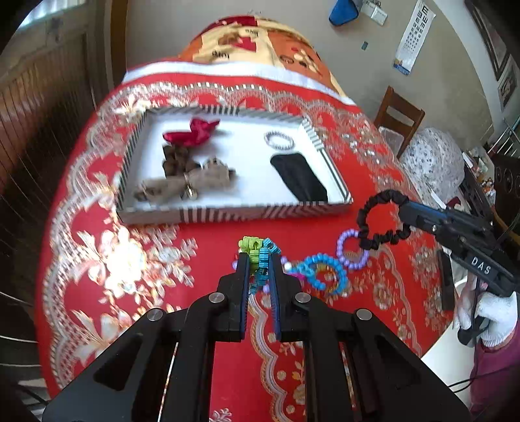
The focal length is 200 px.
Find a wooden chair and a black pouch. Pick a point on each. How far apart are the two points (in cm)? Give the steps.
Wooden chair: at (405, 129), depth ≈ 91.9 cm
Black pouch: at (301, 177), depth ≈ 29.7 cm
Offset across the image ≈ 97.9 cm
Depth offset = 91.9 - 29.7 = 62.2 cm
Distance = √(offset across the image² + depth offset²) = √(97.9² + 62.2²) = 116.0 cm
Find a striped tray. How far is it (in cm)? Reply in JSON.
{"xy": [227, 213], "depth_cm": 23.7}
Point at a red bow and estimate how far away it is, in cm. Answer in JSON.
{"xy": [191, 134], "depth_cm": 28.5}
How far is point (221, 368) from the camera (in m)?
0.16
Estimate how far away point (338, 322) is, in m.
0.07
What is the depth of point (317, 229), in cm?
28.7
